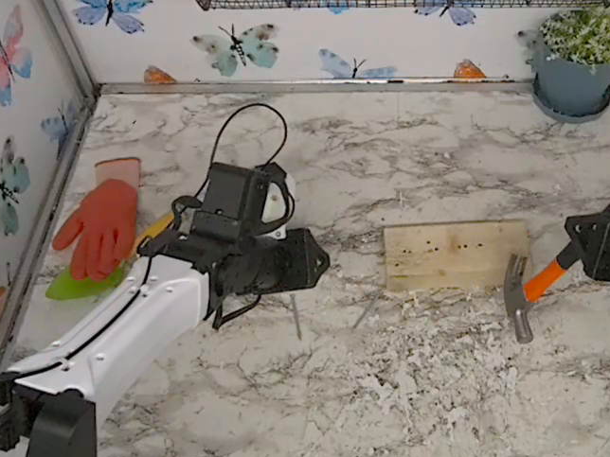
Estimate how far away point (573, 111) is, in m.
1.19
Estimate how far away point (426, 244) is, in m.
0.99
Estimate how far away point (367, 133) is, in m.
1.17
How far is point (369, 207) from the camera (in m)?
1.07
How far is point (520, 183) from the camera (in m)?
1.11
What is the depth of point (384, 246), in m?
0.99
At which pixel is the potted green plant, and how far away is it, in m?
(583, 49), 1.091 m
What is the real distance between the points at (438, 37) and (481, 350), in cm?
53.1
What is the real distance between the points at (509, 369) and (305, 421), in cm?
26.5
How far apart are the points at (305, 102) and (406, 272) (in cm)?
38.9
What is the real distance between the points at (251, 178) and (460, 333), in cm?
39.4
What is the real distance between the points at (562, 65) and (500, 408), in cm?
51.8
